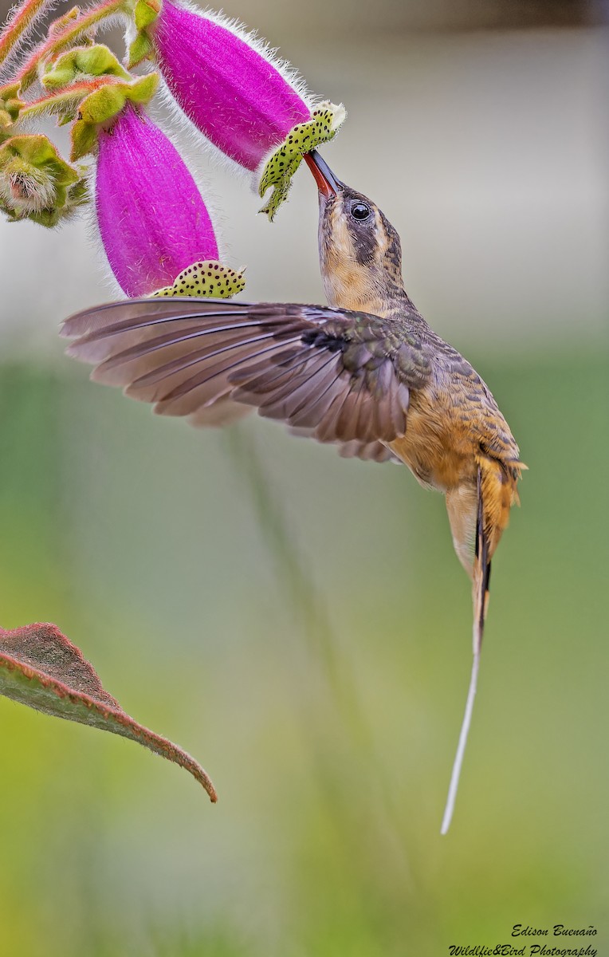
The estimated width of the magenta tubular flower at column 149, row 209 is 17 millimetres.
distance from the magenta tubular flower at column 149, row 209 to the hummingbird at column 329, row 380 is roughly 42 millimetres
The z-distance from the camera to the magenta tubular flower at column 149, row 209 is 224 millimetres.
